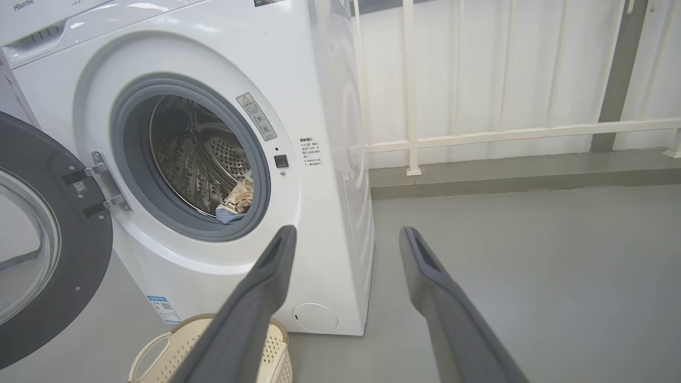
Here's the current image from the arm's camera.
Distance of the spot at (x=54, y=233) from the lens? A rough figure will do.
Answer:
47 centimeters
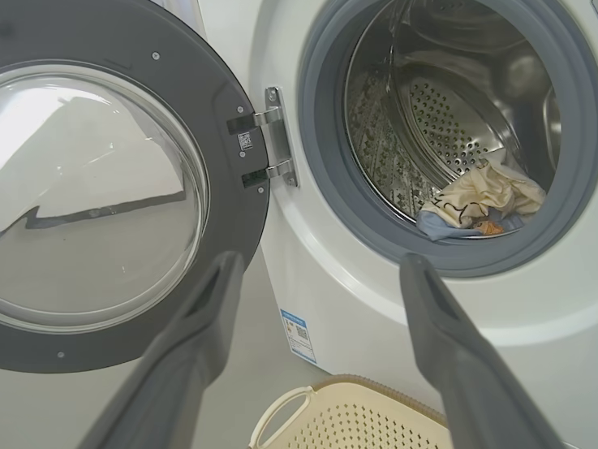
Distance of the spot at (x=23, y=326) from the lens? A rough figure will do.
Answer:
47 centimeters
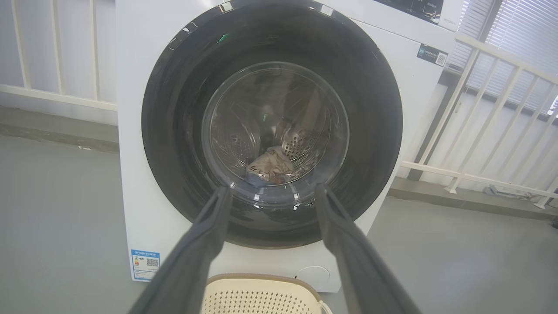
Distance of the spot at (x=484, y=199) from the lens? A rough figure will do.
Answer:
162 centimeters
